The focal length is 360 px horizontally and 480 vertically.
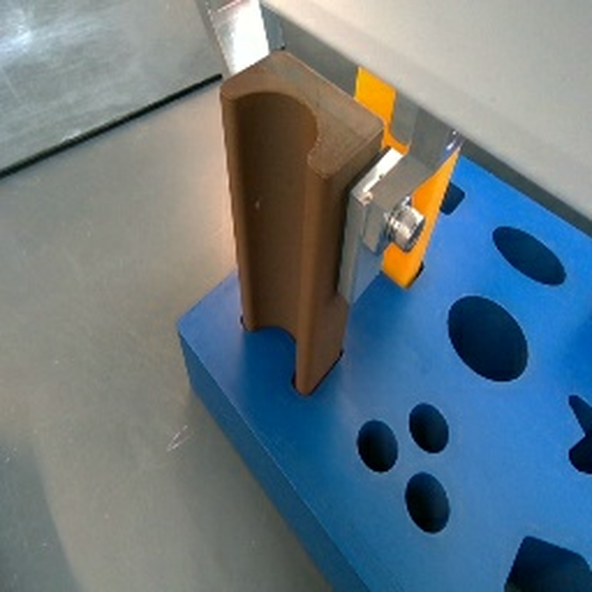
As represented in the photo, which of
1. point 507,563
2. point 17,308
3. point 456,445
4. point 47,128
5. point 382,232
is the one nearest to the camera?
point 382,232

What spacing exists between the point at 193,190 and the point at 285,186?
0.677 feet

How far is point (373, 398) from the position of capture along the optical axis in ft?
0.56

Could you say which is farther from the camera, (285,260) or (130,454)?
(130,454)

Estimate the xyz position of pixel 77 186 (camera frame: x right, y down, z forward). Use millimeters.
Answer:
(-188, -73, 318)

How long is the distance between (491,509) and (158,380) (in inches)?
7.35

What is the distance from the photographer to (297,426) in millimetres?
163

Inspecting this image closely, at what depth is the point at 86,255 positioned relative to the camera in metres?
0.28

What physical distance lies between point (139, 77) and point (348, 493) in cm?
37.1

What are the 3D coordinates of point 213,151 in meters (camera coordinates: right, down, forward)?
(-0.073, -0.105, 0.350)

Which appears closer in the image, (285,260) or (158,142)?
(285,260)

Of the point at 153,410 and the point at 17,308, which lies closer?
the point at 153,410

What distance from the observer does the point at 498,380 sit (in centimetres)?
21.4

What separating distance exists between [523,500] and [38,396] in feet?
0.86

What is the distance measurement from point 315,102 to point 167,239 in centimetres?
20.8

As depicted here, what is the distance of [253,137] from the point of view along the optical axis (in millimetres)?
125

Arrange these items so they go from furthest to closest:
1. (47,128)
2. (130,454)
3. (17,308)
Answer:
1. (47,128)
2. (17,308)
3. (130,454)

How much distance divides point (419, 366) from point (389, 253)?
1.99 inches

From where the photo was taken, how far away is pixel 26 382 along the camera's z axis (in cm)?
22.4

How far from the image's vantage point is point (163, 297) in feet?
0.86

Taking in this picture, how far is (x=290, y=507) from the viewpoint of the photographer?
168 mm

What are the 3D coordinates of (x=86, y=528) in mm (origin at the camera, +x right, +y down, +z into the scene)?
(-105, 90, 185)

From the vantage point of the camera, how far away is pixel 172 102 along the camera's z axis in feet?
1.29
